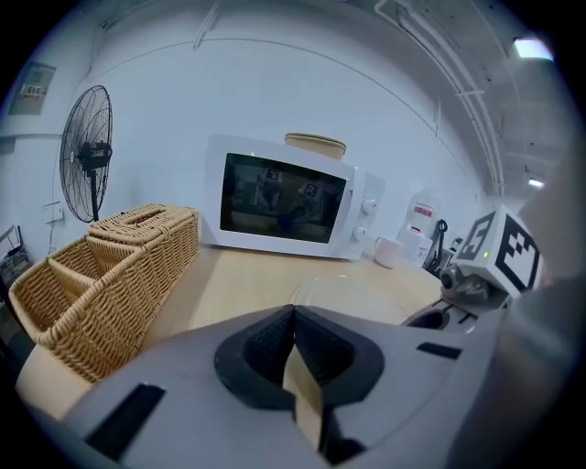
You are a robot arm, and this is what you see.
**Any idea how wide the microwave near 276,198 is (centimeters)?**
Around 24.3 centimeters

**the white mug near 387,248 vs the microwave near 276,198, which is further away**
The white mug

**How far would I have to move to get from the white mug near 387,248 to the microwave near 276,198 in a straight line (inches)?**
Around 15.7 inches

